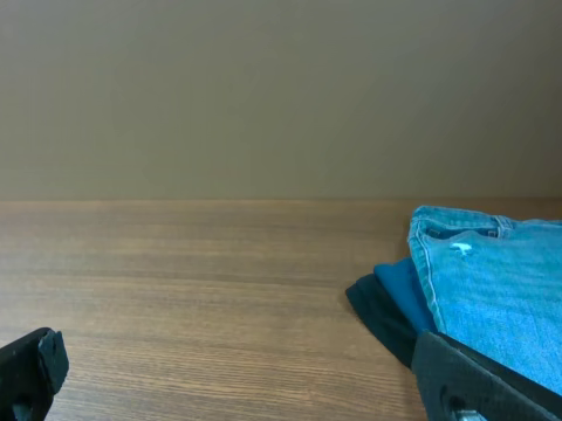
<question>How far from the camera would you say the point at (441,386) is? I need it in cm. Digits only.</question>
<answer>8.8</answer>
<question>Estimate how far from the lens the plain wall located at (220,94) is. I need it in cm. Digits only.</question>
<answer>55.0</answer>
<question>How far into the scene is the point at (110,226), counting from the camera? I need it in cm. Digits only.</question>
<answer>56.1</answer>
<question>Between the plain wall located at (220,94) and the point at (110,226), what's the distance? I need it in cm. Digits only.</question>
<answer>26.2</answer>
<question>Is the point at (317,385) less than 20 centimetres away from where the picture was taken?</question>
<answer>No</answer>
